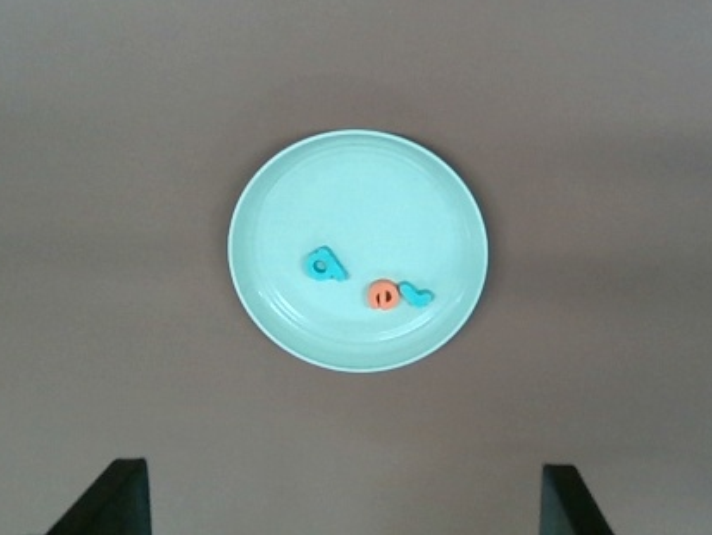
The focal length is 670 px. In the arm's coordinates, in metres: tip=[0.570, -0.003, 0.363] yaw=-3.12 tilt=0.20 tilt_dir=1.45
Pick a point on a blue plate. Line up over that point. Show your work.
Blue plate: at (347, 211)
Going straight down, the gripper lands at: (388, 167)
Gap right in the picture: about -0.033 m
Gap up in the picture: about -0.035 m
Picture right, in the arm's axes = (cos(yaw), sin(yaw)) = (cos(-3.12), sin(-3.12)) = (-1.000, -0.022)
Picture up, in the arm's axes = (-sin(yaw), cos(yaw)) = (0.022, -1.000)
Move = gap right * picture right + gap up * picture up = -0.033 * (-1.000, -0.022) + (-0.035) * (0.022, -1.000) = (0.032, 0.036) m
Goal = tip + move = (0.570, -0.003) + (0.032, 0.036) = (0.602, 0.033) m
Length of the move = sqrt(0.032^2 + 0.036^2) = 0.048 m
Already lined up (within 0.02 m)? 0.048 >= 0.02, so no
